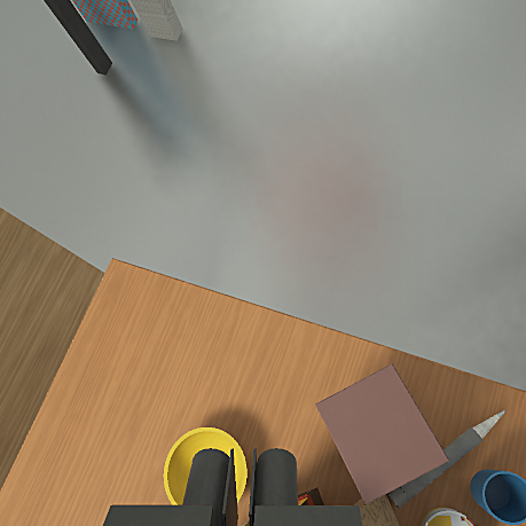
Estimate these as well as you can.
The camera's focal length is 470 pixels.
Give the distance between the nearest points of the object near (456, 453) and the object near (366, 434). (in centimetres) Approx. 0.9 centimetres.
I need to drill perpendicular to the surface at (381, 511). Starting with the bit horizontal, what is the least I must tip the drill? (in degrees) Approx. 16 degrees.
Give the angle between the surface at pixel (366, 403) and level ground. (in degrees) Approx. 0 degrees.
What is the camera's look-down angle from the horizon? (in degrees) Approx. 67 degrees.
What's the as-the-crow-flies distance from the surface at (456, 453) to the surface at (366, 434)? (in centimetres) Approx. 17.0 centimetres.
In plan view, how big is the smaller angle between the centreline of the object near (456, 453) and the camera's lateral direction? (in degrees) Approx. 36 degrees.
